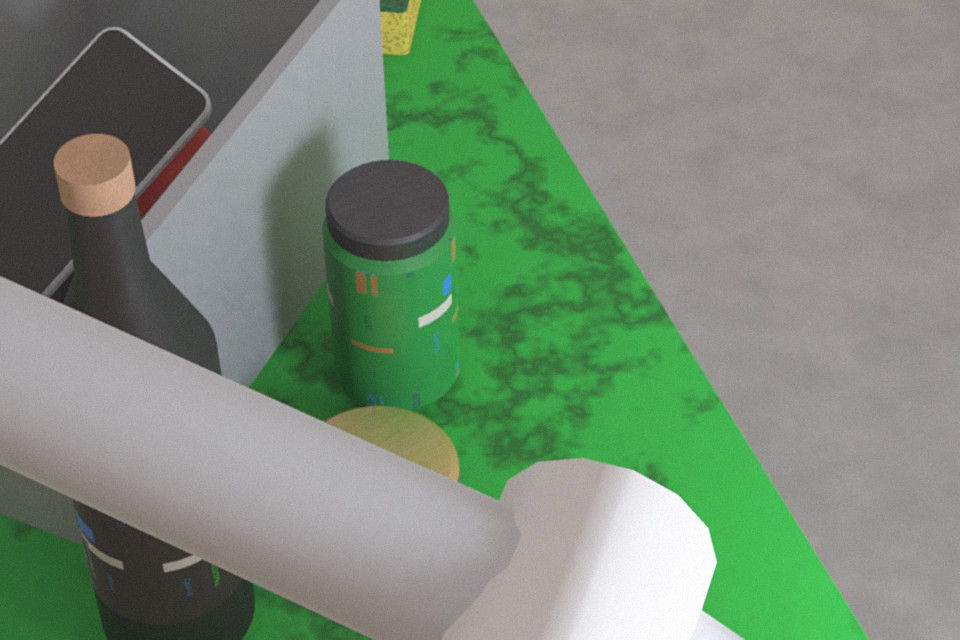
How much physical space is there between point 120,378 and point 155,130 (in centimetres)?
39.8

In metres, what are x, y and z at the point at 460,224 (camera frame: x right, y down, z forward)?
(-0.011, -0.055, 1.279)

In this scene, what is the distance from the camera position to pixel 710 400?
3.884 feet

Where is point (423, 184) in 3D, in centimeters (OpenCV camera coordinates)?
(-2.8, -6.8, 111.5)

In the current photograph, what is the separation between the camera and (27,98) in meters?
1.264

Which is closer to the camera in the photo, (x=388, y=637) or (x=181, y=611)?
(x=388, y=637)

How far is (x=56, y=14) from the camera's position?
1266 millimetres

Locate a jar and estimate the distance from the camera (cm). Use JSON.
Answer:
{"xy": [392, 284], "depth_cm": 110.4}

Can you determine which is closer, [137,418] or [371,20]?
[137,418]

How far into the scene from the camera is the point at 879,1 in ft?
9.336

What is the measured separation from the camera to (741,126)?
268.5cm

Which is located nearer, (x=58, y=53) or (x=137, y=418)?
(x=137, y=418)

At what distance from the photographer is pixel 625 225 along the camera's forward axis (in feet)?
8.431

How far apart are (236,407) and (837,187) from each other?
1954 mm

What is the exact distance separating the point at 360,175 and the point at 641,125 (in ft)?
5.243

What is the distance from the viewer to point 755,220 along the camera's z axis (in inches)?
101.28

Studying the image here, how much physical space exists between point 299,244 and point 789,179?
149.8 centimetres

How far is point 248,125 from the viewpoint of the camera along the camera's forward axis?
1095 millimetres
